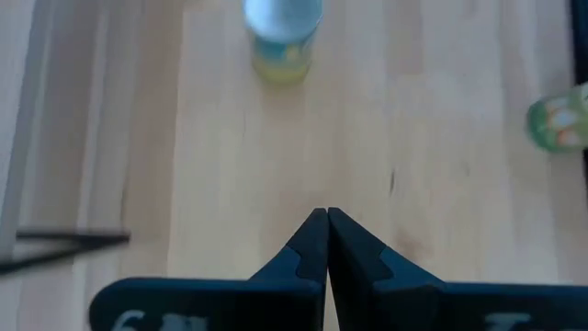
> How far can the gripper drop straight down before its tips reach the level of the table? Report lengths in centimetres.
21.2
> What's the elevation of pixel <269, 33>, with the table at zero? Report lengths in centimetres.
9.4
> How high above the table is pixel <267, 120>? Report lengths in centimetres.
0.0
